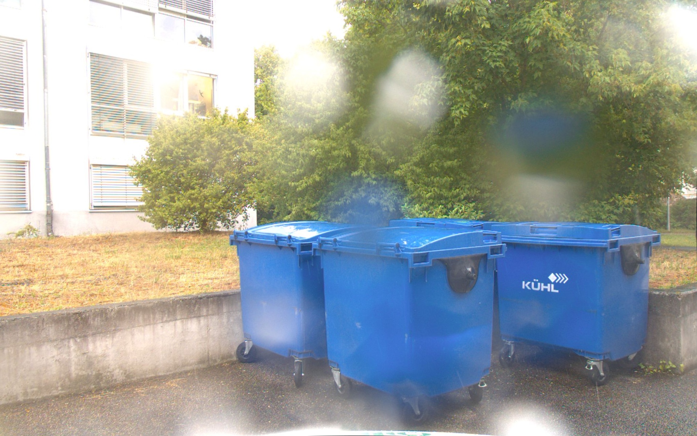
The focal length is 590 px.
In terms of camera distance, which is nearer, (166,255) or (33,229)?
(166,255)

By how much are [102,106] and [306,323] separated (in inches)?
738

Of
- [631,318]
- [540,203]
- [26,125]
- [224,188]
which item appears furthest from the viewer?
[26,125]

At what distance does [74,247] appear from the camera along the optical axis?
1224 centimetres

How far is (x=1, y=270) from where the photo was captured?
8.57 m

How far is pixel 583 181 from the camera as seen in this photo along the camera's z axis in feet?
36.4

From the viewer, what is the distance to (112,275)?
779 centimetres

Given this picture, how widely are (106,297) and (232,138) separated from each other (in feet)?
29.7

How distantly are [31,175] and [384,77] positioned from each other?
11.0m

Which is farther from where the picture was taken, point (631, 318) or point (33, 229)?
point (33, 229)

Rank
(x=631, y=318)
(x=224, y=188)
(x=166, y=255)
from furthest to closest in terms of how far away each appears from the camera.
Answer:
(x=224, y=188) > (x=166, y=255) > (x=631, y=318)

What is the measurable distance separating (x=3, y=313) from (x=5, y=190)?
12110mm

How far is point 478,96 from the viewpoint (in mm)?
8871

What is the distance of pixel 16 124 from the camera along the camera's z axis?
15.5 meters

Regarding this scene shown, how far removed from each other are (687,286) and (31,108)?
16099mm

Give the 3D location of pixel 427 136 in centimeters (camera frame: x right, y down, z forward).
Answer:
(129, -130, 1033)

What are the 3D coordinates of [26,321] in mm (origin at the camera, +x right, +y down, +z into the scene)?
(-2529, 785, 4525)

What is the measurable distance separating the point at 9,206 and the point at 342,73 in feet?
35.4

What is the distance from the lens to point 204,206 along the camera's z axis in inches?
575

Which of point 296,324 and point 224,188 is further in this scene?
point 224,188

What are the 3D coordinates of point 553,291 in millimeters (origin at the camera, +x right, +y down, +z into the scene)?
(1762, 652, 5184)

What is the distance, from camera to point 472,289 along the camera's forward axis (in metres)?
4.12

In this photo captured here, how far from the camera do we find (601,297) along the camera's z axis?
4.85 m
